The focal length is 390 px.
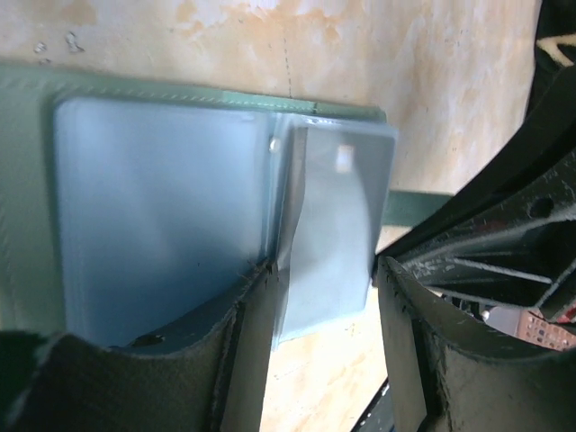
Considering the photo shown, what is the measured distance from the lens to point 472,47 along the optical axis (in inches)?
10.25

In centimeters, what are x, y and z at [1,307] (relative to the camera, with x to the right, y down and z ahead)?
(-6.4, 2.1, 9.3)

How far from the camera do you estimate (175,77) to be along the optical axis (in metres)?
0.110

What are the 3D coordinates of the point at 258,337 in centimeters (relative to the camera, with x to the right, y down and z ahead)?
(-0.8, 3.4, 10.9)

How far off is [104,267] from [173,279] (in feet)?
0.070

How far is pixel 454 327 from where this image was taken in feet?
0.262

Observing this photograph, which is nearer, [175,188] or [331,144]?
[175,188]

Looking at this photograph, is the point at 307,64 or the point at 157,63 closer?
the point at 157,63

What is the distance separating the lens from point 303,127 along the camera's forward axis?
0.468 feet

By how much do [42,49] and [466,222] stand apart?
149 mm

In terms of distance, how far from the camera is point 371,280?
194mm

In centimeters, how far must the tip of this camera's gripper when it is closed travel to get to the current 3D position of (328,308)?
3.7

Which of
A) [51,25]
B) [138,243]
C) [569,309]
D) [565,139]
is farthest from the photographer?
[569,309]

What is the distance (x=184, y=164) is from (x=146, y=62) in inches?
1.10

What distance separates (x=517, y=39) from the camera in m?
0.333

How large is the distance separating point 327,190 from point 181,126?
0.067 metres

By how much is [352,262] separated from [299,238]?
38 mm

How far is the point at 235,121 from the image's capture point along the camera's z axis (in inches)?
4.87

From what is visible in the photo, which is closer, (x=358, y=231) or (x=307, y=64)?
(x=307, y=64)

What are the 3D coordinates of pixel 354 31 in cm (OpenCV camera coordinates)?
(2.8, -7.8, 16.1)

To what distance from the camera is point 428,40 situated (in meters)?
0.210

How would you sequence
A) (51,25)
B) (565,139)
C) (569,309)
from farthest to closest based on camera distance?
1. (569,309)
2. (565,139)
3. (51,25)

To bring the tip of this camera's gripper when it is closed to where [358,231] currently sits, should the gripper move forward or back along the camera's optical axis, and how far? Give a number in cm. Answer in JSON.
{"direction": "forward", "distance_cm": 2.9}

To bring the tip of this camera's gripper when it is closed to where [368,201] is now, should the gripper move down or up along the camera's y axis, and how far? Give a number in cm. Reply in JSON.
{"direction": "up", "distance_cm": 2.6}

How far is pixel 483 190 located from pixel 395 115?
0.068 meters

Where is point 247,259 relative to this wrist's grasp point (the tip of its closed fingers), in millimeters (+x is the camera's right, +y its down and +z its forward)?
(-29, -4, -6)

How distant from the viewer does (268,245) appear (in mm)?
148
